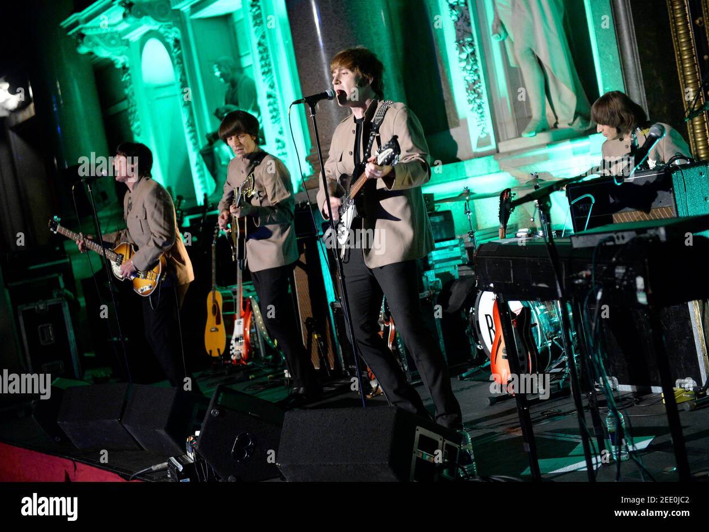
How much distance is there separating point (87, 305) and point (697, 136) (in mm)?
6848

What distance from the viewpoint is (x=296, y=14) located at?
677 centimetres

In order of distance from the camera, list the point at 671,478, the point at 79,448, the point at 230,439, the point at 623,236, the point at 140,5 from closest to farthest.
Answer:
the point at 623,236 < the point at 671,478 < the point at 230,439 < the point at 79,448 < the point at 140,5

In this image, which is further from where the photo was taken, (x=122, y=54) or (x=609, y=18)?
(x=122, y=54)

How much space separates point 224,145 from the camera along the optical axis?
9.93m

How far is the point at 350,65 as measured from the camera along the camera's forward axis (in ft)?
12.2

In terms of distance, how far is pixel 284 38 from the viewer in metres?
8.22

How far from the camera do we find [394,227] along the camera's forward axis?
3.63 metres

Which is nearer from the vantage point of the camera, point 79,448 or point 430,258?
point 79,448

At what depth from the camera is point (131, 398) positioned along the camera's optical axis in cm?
453

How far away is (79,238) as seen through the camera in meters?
5.87

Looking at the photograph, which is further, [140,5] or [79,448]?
[140,5]

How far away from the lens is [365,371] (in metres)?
5.80

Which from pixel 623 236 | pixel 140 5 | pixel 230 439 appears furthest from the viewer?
pixel 140 5

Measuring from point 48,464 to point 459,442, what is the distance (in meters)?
3.30

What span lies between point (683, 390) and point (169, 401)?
281 centimetres

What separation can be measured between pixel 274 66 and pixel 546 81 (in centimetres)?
329

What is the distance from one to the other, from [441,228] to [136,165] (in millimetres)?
2423

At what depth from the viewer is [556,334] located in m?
4.83

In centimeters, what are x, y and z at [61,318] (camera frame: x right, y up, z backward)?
(-316, -56, -802)

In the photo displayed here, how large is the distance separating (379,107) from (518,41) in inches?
125

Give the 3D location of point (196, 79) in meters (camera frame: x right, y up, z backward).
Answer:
(-2.13, 2.52, -10.05)

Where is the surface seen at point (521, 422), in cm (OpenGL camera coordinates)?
(65, -61, -289)
